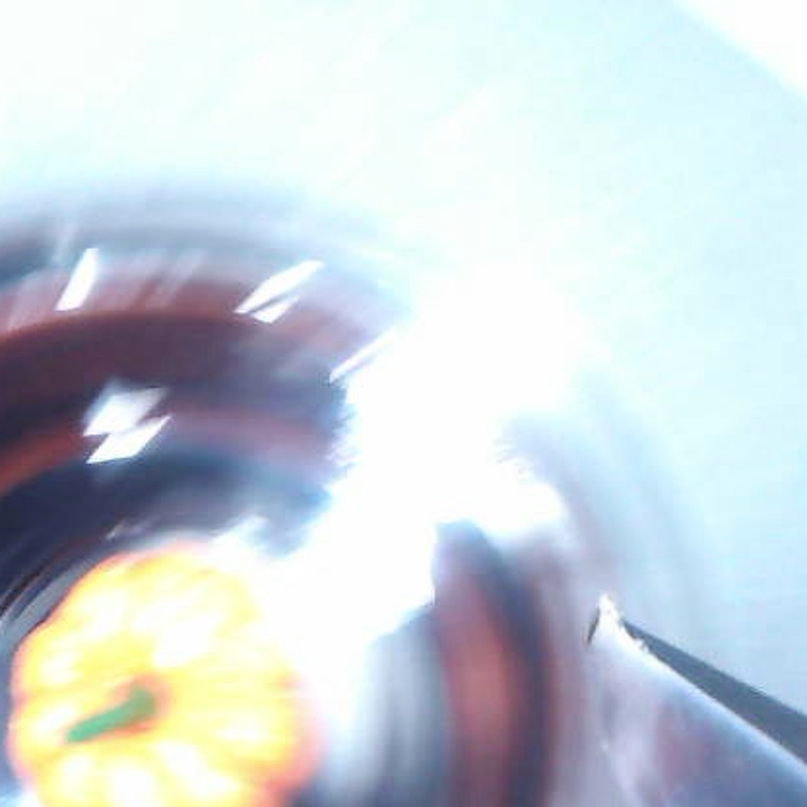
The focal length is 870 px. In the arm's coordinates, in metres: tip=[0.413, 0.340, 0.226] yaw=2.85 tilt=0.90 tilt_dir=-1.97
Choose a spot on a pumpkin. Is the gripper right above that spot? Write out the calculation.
Pumpkin: pixel (160, 738)
Spot straight below the gripper: (220, 768)
Gap right in the image ≈ -0.017 m
Gap up in the image ≈ 0.007 m
Image right, in the arm's axes = (cos(yaw), sin(yaw)) = (cos(2.85), sin(2.85)) = (-0.958, 0.287)
Image up, in the arm's axes = (-sin(yaw), cos(yaw)) = (-0.287, -0.958)
Move = gap right * image right + gap up * image up = -0.017 * (-0.958, 0.287) + 0.007 * (-0.287, -0.958) = (0.014, -0.012) m
Goal = tip + move = (0.413, 0.340) + (0.014, -0.012) = (0.427, 0.328) m
Distance to move = sqrt(0.014^2 + (-0.012)^2) = 0.018 m
Lined up (within 0.02 m)? 0.018 < 0.02, so yes
